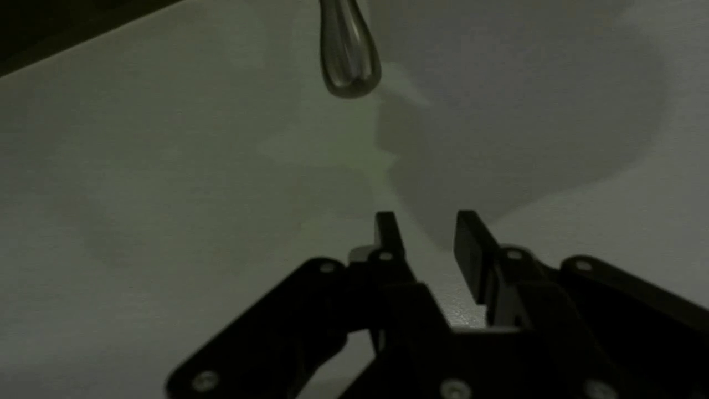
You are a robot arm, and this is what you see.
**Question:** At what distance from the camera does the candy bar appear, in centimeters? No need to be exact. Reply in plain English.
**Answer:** I can't answer that: there isn't a candy bar in the photo.

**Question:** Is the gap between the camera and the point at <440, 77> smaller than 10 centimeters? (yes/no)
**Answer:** no

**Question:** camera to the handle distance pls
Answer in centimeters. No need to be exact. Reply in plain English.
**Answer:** Judging by eye, the handle is 18 centimeters from the camera.

